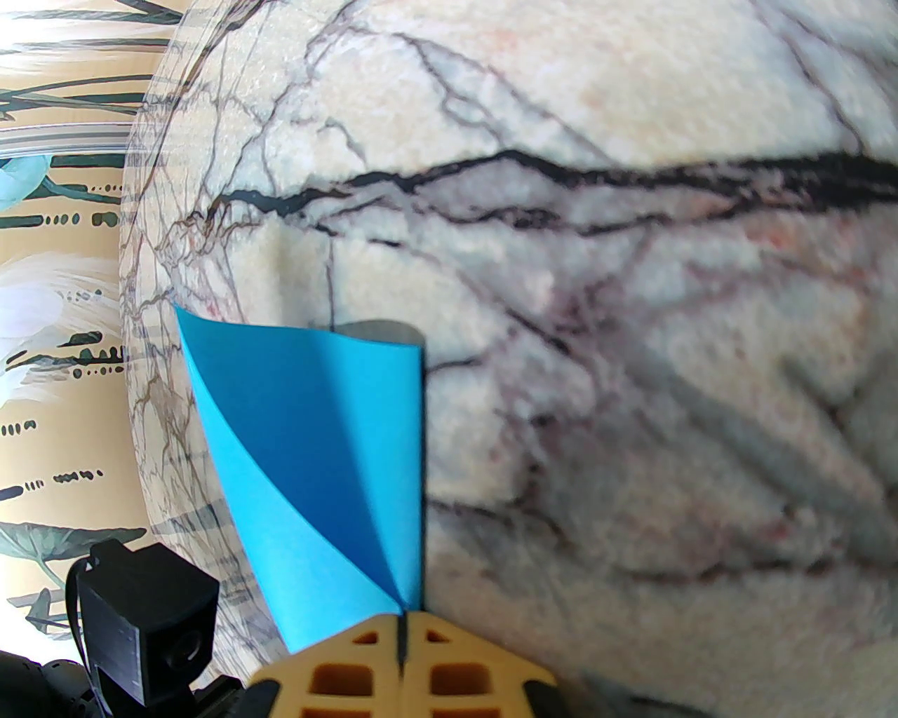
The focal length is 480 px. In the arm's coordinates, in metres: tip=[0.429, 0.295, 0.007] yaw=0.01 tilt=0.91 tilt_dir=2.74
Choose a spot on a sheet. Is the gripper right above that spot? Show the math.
Sheet: pixel (316, 449)
Spot straight below the gripper: (417, 597)
Gap right in the image ~ -0.021 m
Gap up in the image ~ 0.030 m
Image right, in the arm's axes = (cos(yaw), sin(yaw)) = (cos(0.01), sin(0.01)) = (1.000, 0.010)
Image up, in the arm's axes = (-sin(yaw), cos(yaw)) = (-0.010, 1.000)
Move = gap right * image right + gap up * image up = -0.021 * (1.000, 0.010) + 0.030 * (-0.010, 1.000) = (-0.021, 0.030) m
Target = tip + move = (0.429, 0.295) + (-0.021, 0.030) = (0.408, 0.325) m
Distance to move = sqrt((-0.021)**2 + 0.030**2) = 0.037 m
Lined up (within 0.02 m)? 0.037 >= 0.02, so no
